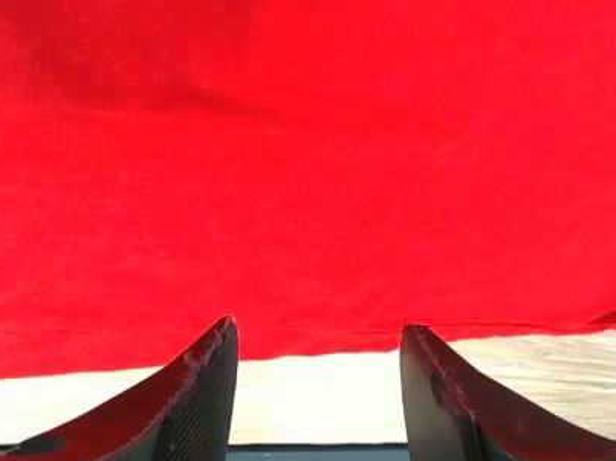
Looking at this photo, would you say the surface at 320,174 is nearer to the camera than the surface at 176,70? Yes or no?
no
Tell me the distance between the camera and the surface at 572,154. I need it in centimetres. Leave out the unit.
25
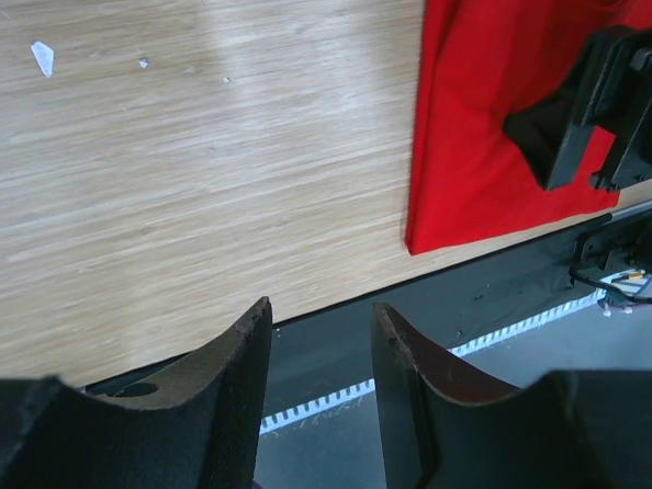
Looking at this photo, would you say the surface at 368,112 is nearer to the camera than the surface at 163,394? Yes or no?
no
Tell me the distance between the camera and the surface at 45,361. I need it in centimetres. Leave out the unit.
31
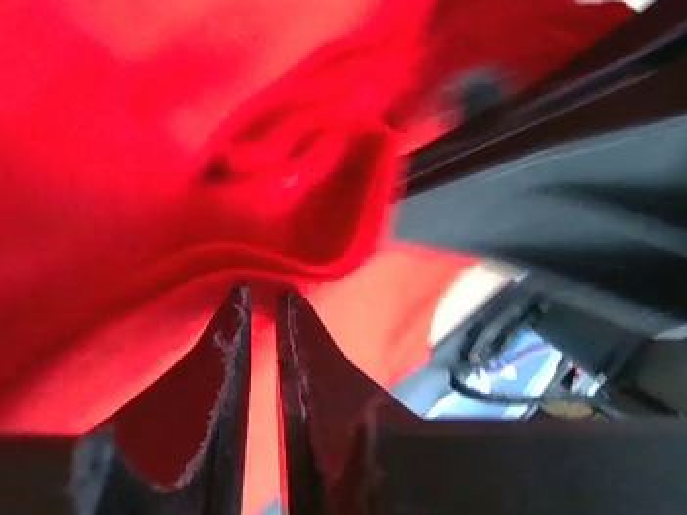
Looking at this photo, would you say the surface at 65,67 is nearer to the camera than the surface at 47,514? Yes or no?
no
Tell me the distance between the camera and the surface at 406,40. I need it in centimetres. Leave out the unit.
17
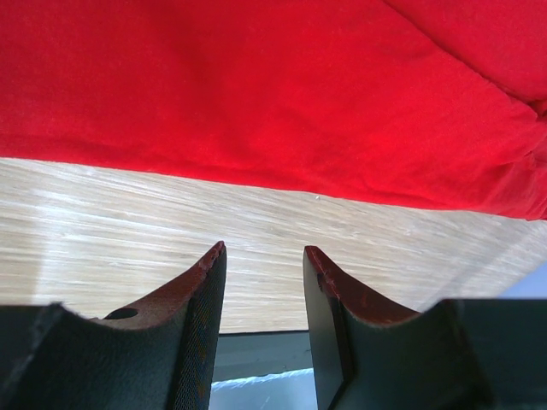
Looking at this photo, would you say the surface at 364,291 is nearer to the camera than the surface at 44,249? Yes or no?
yes
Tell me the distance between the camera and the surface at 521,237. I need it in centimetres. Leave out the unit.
51
